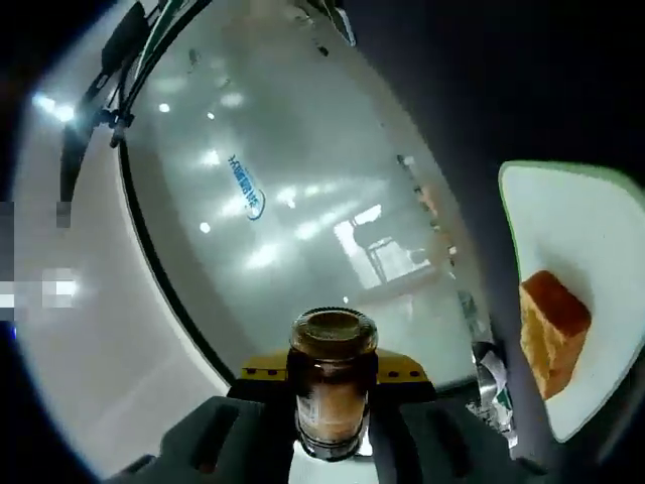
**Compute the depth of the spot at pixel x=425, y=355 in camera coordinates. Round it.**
That's 0.66 m.

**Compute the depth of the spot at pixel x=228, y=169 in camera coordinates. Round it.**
That's 0.66 m.

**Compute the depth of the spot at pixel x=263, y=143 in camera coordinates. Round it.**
That's 0.60 m.

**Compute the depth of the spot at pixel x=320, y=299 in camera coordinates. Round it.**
That's 0.71 m.

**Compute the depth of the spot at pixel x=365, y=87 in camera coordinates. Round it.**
That's 0.47 m.

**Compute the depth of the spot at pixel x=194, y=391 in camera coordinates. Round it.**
That's 0.96 m.

